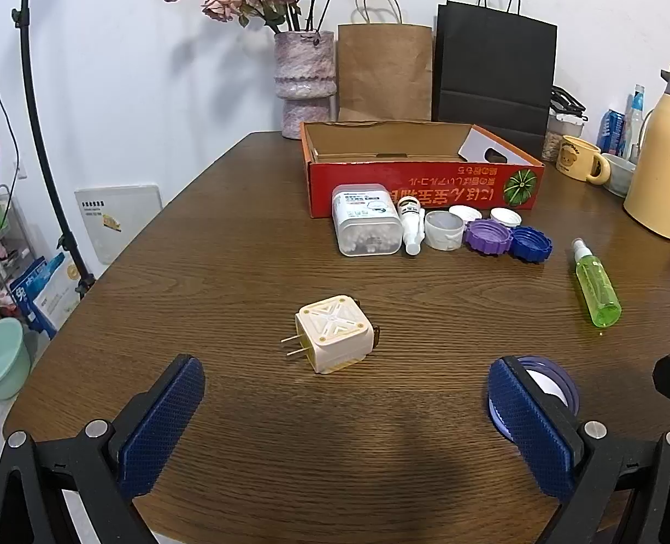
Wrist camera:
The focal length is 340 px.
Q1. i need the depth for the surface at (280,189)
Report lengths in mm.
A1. Approximately 468 mm.

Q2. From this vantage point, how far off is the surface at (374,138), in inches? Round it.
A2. Its depth is about 22 in.

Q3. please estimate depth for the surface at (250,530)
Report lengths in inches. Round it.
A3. It's about 5 in away.

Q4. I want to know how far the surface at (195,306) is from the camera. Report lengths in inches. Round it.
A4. Estimated at 11 in.

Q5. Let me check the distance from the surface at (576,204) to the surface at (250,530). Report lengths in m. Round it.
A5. I get 0.61 m.

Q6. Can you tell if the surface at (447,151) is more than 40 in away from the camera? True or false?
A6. false

